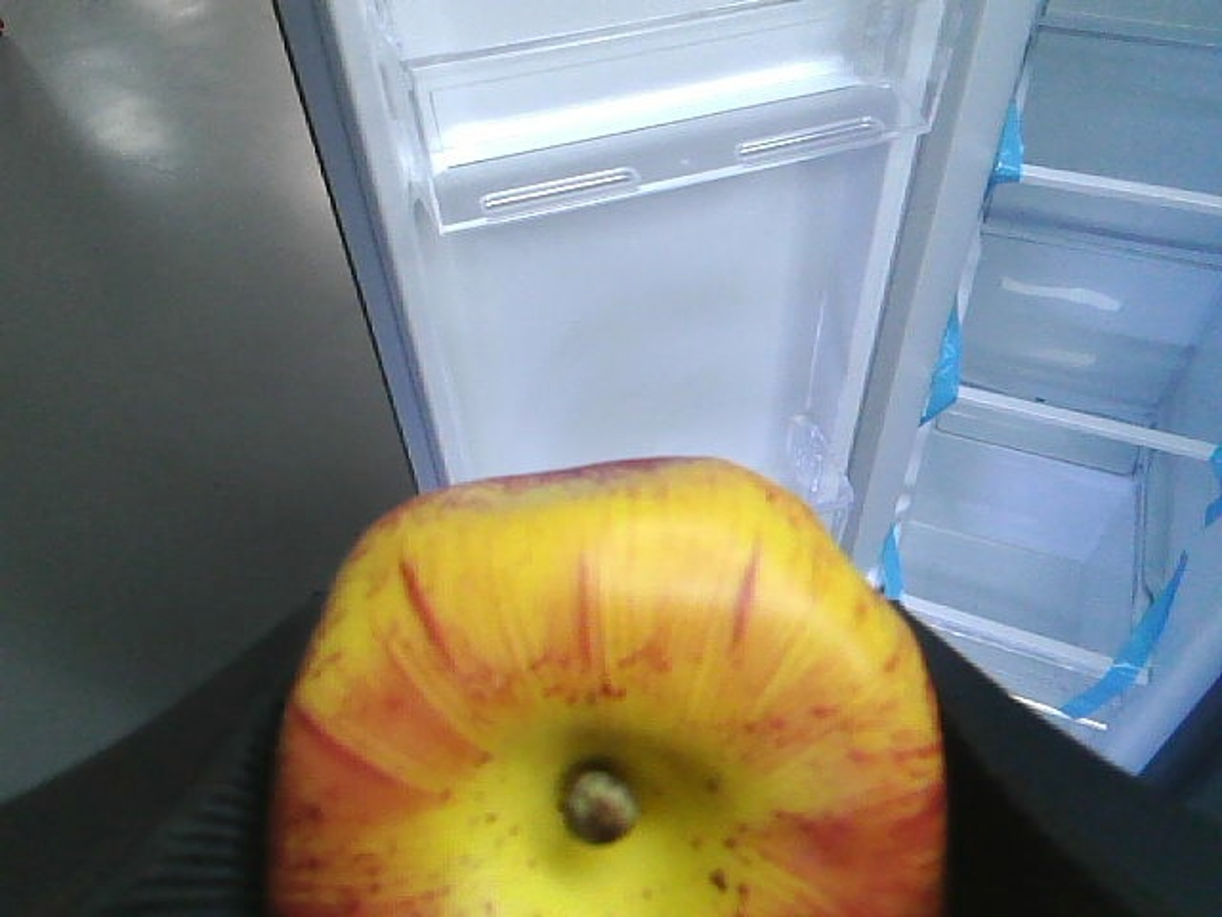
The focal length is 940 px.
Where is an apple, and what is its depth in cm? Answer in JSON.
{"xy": [611, 707], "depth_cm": 8.4}
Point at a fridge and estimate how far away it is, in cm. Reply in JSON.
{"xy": [1068, 461], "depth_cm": 130.1}
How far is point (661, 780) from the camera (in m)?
0.09
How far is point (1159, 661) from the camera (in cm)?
101.3
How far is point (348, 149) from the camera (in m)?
0.48
